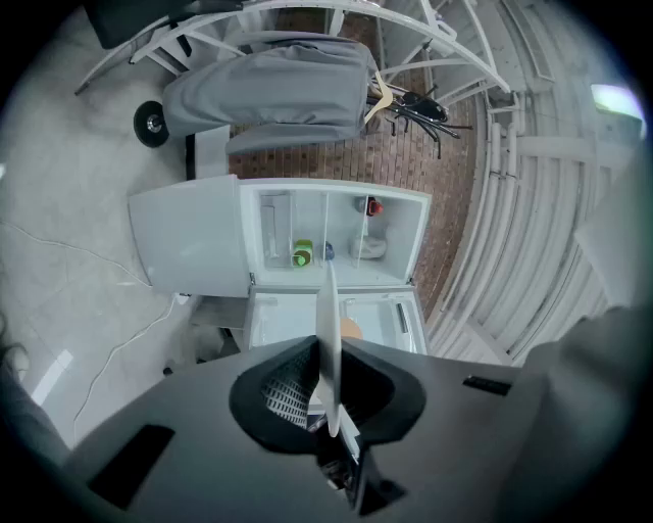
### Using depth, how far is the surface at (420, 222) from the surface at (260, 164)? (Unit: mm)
1051 mm.

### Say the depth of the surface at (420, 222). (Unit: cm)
64.3 cm.

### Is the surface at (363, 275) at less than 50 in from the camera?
Yes.

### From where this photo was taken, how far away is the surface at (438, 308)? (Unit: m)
1.666 m.

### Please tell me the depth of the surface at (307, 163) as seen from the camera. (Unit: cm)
96.6 cm.

